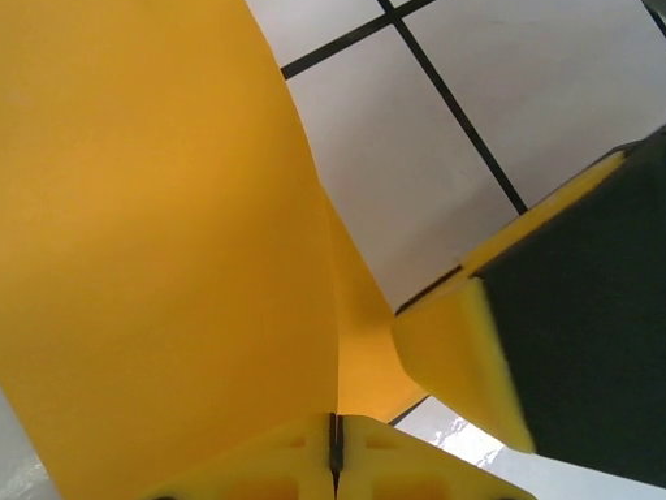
Can you tell me whether the spot at pixel [571, 461] or the spot at pixel [264, 139] is closer to the camera? -> the spot at pixel [571, 461]
The spot at pixel [626, 413] — depth (cm)? -> 8.4cm
farther from camera: the spot at pixel [53, 292] than the spot at pixel [381, 57]? (Y/N) -> N
I'd like the distance from the camera to the spot at pixel [332, 41]. (in cm) -> 15.9cm
